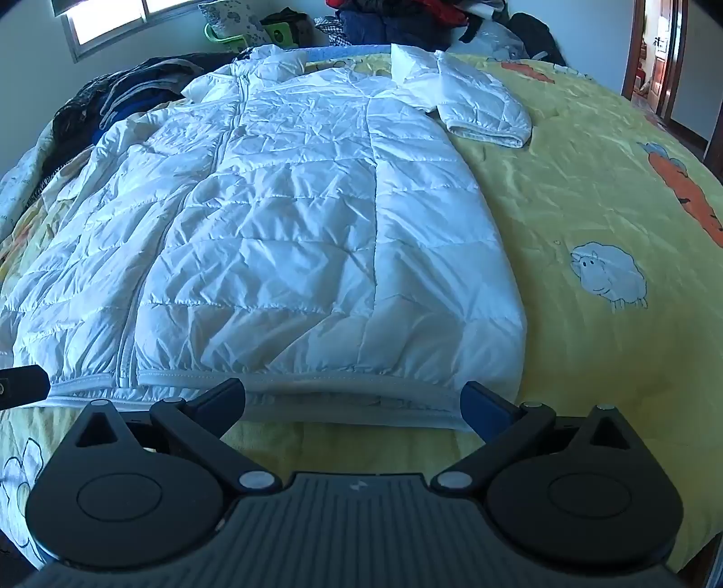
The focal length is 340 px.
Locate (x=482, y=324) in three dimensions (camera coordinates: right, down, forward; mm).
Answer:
(60, 10, 155)

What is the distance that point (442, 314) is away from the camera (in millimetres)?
164

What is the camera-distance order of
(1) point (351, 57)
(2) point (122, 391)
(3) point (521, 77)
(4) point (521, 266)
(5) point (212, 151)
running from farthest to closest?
(1) point (351, 57)
(3) point (521, 77)
(5) point (212, 151)
(4) point (521, 266)
(2) point (122, 391)

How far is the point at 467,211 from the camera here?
21.1 cm

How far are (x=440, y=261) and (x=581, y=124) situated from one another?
1.254 feet

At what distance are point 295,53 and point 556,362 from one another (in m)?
0.642

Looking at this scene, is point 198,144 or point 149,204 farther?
point 198,144

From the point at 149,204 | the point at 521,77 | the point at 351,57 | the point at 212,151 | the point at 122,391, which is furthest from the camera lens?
the point at 351,57

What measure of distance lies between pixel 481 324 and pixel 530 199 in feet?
0.519

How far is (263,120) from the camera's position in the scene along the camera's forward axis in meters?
0.378

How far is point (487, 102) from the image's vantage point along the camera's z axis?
1.015ft

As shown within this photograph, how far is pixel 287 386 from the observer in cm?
14.7

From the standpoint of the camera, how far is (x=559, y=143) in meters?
0.307

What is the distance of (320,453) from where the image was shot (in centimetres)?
15.2

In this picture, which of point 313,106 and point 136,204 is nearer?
point 136,204

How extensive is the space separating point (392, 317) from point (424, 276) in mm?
34

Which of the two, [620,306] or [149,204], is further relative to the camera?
[149,204]

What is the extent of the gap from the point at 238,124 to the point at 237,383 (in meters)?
0.409

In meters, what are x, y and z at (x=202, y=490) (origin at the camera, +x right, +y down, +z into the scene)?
(-0.028, 0.034, 0.049)

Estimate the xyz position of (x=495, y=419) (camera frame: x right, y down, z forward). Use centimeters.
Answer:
(4.3, 3.7, 9.5)

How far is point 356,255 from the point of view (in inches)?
7.87

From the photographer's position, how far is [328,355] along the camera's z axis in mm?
153

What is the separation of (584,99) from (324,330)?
0.614 m
